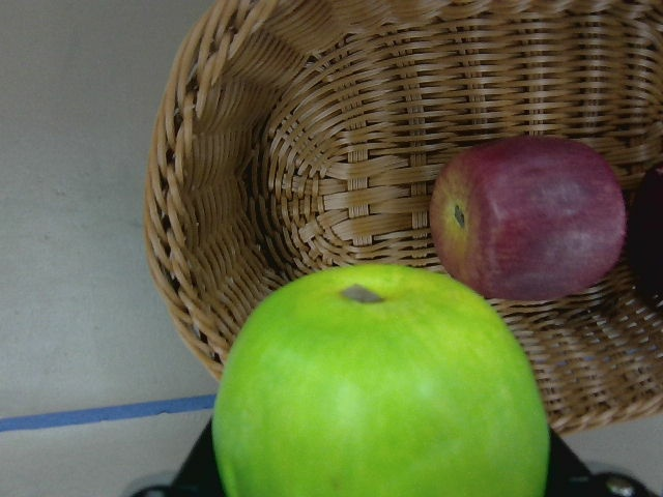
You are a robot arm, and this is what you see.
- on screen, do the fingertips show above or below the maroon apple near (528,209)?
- The fingertips appear below the maroon apple near (528,209) in the photo.
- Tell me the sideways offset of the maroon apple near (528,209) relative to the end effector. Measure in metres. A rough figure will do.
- To be in line with the maroon apple near (528,209), the fingertips should slide 0.07 metres right.
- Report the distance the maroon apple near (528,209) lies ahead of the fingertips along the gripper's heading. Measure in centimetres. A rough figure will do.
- In the gripper's forward direction, the gap from the tips to the maroon apple near (528,209) measures 4 centimetres.
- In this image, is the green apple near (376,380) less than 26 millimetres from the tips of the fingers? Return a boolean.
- False
